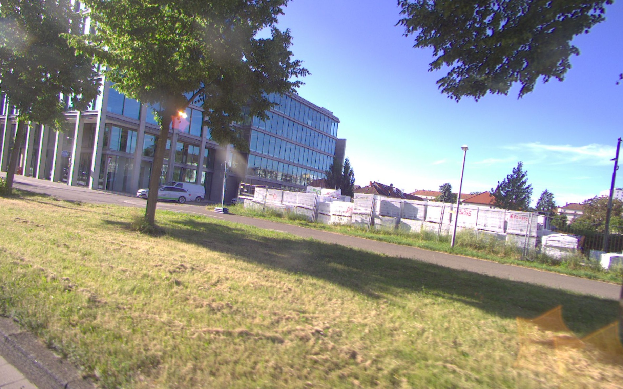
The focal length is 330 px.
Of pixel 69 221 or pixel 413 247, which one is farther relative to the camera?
pixel 413 247

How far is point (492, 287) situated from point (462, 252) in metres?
6.05

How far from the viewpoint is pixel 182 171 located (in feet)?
144

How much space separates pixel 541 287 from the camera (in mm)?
8480

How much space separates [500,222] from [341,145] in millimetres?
55176

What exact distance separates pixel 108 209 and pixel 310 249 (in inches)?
387

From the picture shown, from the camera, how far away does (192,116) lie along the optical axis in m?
40.6

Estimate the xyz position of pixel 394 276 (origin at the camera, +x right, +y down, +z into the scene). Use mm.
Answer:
(1960, 1864, 7887)

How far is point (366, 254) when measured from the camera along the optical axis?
34.3 ft

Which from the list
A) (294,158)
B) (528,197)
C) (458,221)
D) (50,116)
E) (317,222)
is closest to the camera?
(50,116)

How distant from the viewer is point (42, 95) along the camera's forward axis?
13.5 meters

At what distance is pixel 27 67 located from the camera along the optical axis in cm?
1365

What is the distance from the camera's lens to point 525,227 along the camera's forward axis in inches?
603

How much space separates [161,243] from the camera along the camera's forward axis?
7535 mm

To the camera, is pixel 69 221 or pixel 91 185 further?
pixel 91 185

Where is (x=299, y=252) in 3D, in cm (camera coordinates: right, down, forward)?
(-34, 158, 937)

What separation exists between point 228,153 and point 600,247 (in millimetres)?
39829

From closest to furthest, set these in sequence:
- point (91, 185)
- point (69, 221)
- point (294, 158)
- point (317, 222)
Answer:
point (69, 221) < point (317, 222) < point (91, 185) < point (294, 158)

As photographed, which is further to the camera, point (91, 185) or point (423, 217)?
point (91, 185)

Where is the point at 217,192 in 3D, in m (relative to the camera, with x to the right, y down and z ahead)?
(-12.79, -0.27, 45.34)

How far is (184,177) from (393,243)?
35.7 meters

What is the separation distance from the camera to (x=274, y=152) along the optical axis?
2078 inches

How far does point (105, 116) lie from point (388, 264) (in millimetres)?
33471
